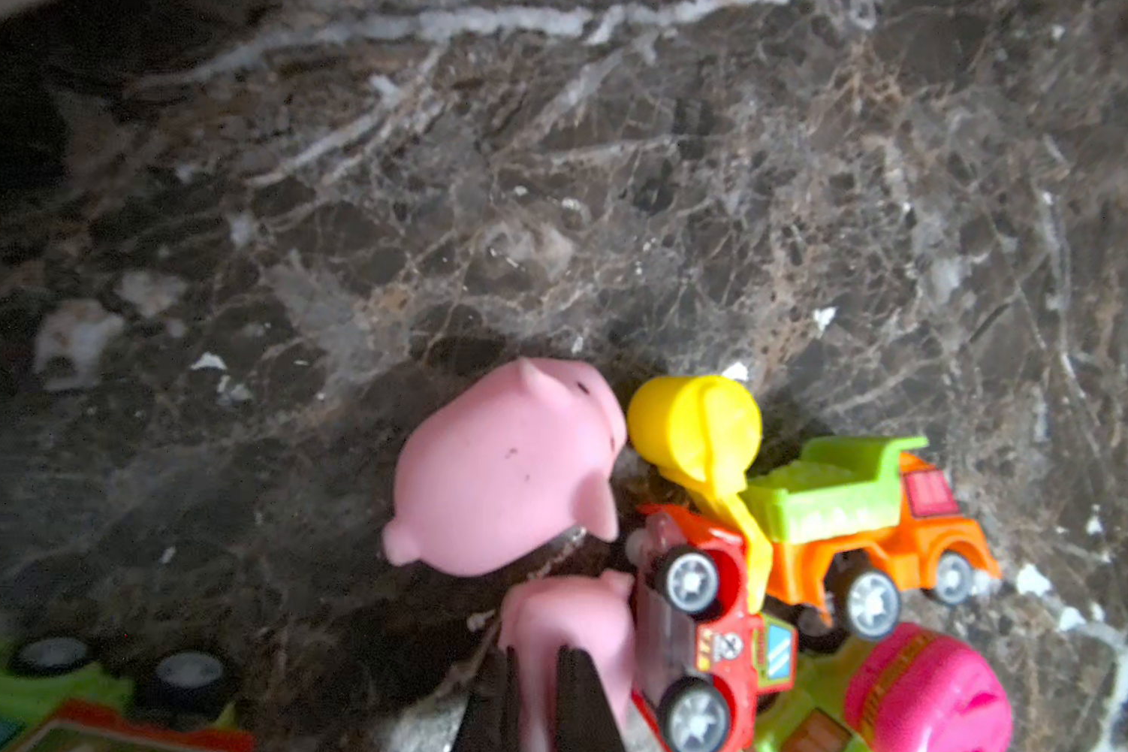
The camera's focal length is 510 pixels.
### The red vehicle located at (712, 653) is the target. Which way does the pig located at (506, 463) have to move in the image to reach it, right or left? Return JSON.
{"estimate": "right"}

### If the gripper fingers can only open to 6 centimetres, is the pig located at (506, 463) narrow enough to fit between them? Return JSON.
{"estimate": true}

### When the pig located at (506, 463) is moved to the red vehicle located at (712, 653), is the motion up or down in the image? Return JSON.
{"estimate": "down"}

